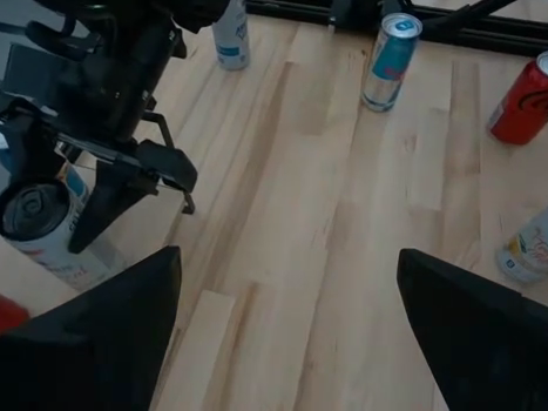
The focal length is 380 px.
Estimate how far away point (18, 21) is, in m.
2.141
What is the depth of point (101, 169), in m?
0.282
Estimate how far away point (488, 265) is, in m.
0.468
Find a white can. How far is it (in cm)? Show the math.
Location: (36, 209)
Edges: (35, 261), (83, 208)
Size in pixels = √((83 − 35)² + (261 − 208)²) = 72 px
Actual size ≈ 5.5 cm
Depth = focal length × actual size ÷ size in pixels = 380 × 5.5 ÷ 72 = 29.0 cm
